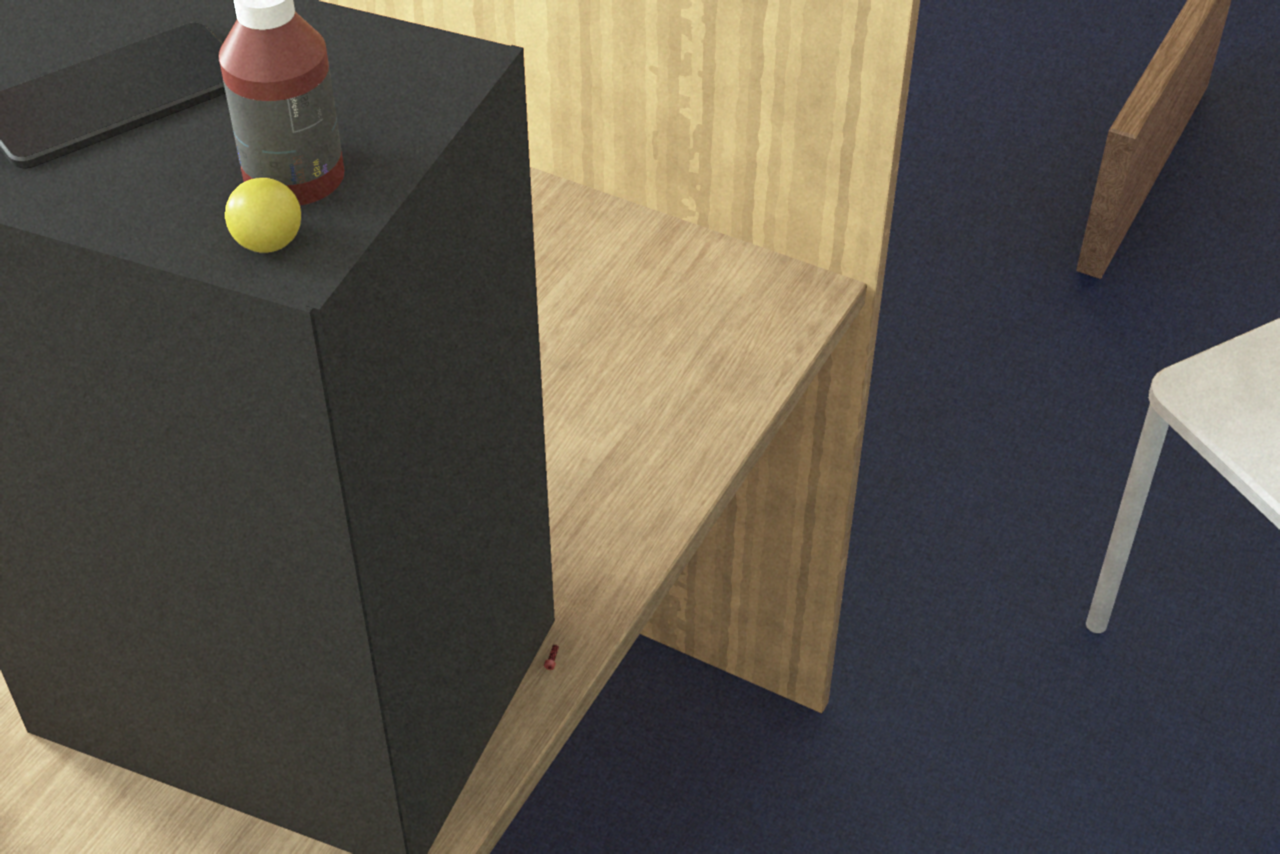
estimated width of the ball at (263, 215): 39 millimetres
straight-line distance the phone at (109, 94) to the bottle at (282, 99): 168 millimetres
